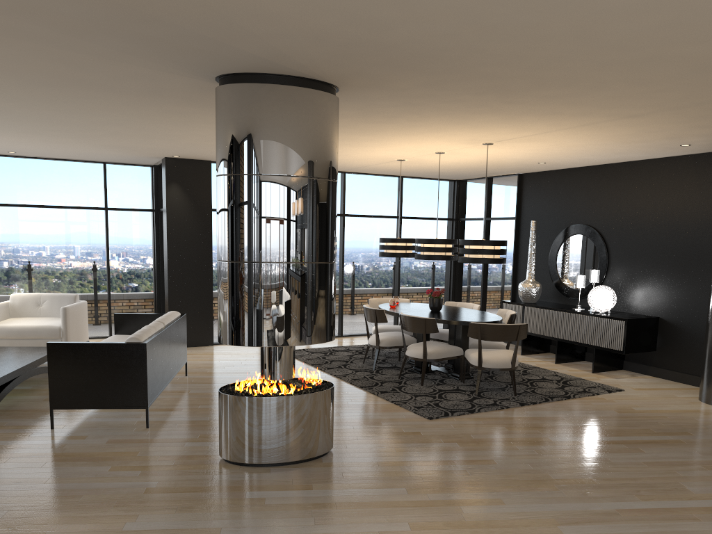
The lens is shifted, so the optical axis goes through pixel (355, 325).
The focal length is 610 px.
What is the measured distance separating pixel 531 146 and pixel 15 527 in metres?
6.11

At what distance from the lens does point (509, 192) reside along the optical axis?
9975 mm

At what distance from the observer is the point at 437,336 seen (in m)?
8.26

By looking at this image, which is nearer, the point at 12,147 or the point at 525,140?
the point at 525,140

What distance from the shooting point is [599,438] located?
5.30m

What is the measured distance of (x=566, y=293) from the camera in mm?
8998

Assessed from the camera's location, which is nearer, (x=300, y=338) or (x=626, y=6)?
(x=626, y=6)

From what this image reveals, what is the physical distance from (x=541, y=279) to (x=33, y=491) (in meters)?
7.60

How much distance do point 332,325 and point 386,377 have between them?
9.47ft

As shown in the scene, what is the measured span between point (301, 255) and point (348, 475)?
5.22 feet

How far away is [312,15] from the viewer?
299 cm

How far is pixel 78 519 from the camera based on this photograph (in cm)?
359

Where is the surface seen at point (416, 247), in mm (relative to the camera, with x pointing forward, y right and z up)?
(7673, 761, 983)

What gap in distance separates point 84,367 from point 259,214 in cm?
220

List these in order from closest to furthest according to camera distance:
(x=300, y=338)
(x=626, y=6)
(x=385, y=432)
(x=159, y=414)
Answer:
1. (x=626, y=6)
2. (x=300, y=338)
3. (x=385, y=432)
4. (x=159, y=414)

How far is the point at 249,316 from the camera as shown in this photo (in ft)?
14.1

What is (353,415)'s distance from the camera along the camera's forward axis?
19.1ft

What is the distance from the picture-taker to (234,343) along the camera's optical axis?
434 centimetres

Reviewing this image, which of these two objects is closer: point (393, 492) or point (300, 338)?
point (393, 492)

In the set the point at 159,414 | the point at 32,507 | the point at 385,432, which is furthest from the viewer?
the point at 159,414

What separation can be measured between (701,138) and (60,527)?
659 cm

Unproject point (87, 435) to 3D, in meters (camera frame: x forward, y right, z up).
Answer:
(5.08, -2.22, -0.91)

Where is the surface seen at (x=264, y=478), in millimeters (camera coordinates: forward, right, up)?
(4274, -637, -1060)
